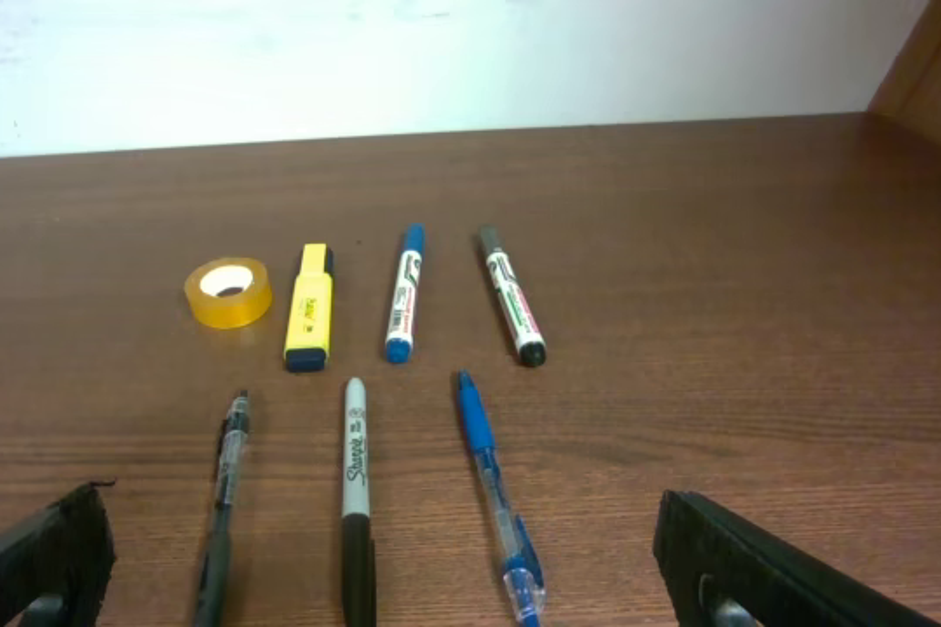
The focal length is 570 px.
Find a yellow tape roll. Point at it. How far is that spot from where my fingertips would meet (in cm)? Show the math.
Where the fingertips would meet: pixel (387, 519), depth ≈ 9.5 cm
Yellow tape roll: pixel (229, 295), depth ≈ 38.2 cm
Ahead = object depth - fingertip depth = 38.2 - 9.5 = 28.7 cm
Right of the fingertips ≈ -10.7 cm
Down from the fingertips ≈ -4.6 cm
Straight-line distance = sqrt(ahead^2 + right^2 + down^2) = sqrt(28.7^2 + (-10.7)^2 + (-4.6)^2) = 31.0 cm
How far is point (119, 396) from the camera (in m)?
0.325
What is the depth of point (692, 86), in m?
0.586
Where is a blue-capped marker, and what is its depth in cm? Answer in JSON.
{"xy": [403, 307], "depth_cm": 35.3}
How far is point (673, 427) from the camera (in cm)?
29.4
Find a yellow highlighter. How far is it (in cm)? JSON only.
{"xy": [311, 307], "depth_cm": 35.8}
